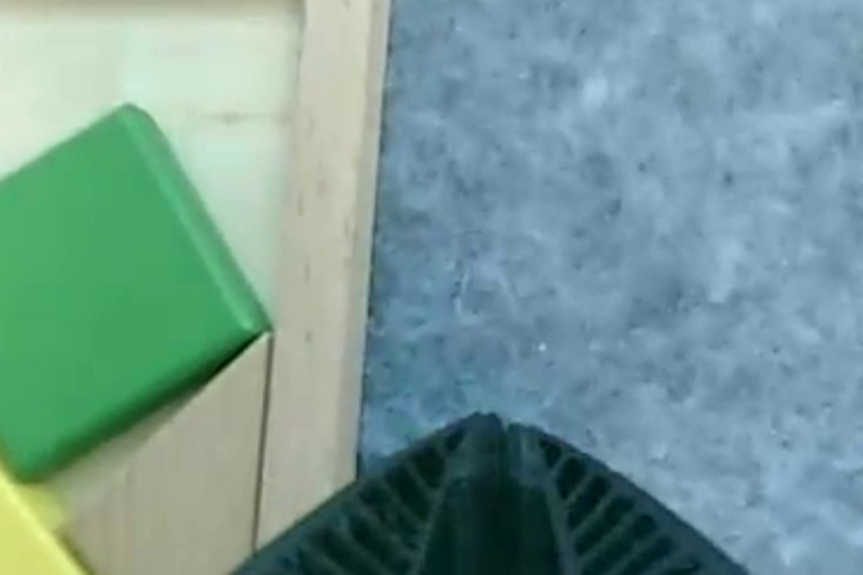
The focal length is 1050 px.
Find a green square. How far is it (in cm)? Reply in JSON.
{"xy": [87, 292], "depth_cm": 13.3}
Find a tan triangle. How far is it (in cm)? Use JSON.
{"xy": [160, 505], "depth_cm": 13.0}
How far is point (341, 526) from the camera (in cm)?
10.2
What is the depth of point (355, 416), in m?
0.134
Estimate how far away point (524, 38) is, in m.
0.143
